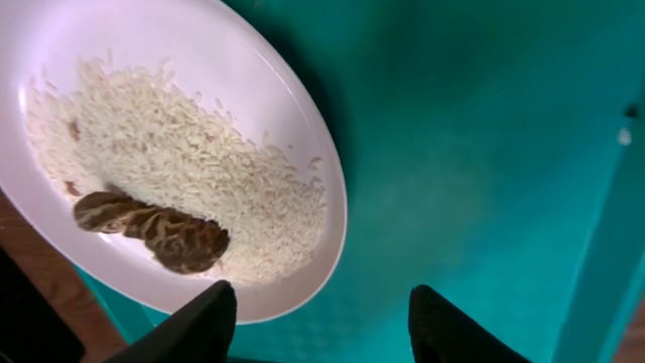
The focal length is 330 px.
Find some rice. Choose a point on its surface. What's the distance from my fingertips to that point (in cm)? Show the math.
Where the fingertips would meet: at (321, 298), depth ≈ 9.5 cm
Rice: at (124, 134), depth ≈ 14.9 cm
Ahead = object depth - fingertip depth = 14.9 - 9.5 = 5.4 cm
Right of the fingertips ≈ -9.1 cm
Down from the fingertips ≈ -5.6 cm
Straight-line distance = √(ahead² + right² + down²) = √(5.4² + (-9.1)² + (-5.6)²) = 12.0 cm
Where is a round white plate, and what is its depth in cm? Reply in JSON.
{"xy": [191, 30], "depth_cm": 12.5}
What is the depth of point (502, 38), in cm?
11.0
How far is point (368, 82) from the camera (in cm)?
12.8
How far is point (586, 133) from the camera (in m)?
0.119
